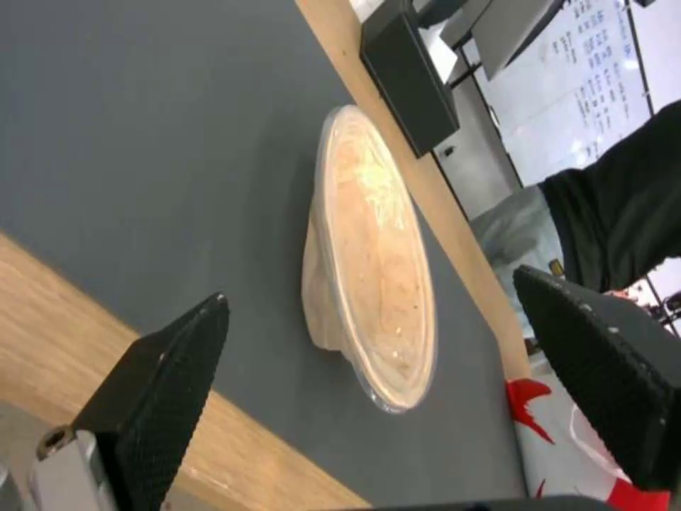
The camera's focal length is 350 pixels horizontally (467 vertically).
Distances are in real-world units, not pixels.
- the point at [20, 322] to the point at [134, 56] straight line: 139 mm
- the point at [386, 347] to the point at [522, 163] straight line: 2914 mm
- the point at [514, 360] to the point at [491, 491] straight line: 463 mm
